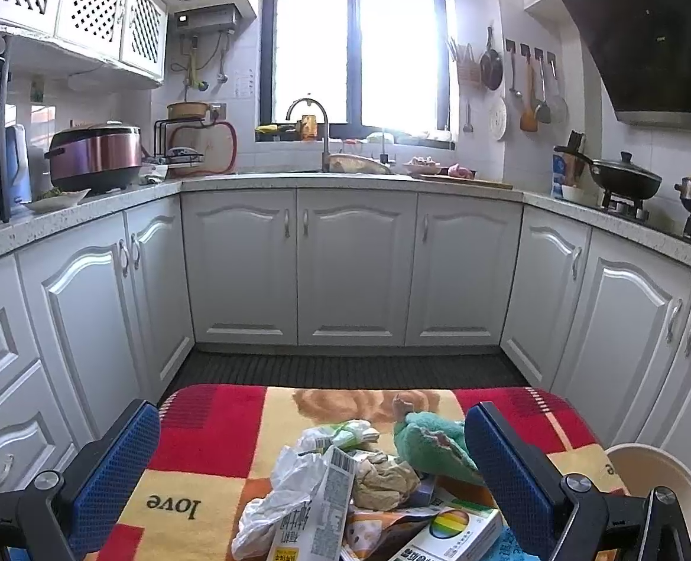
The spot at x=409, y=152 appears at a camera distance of 185 cm.
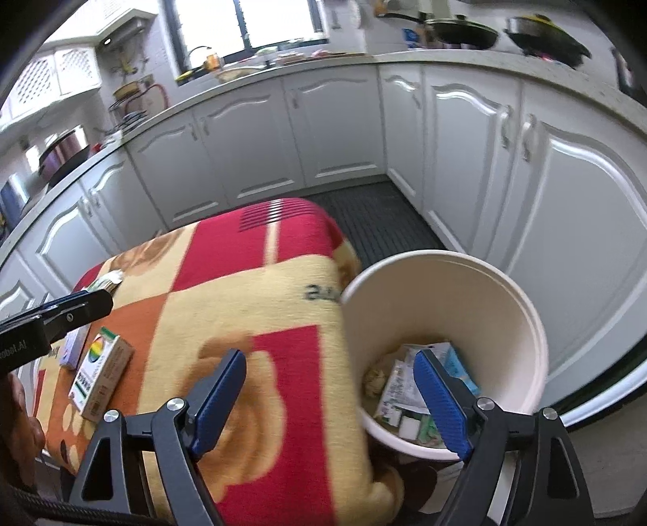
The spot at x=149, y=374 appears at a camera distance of 19 cm.
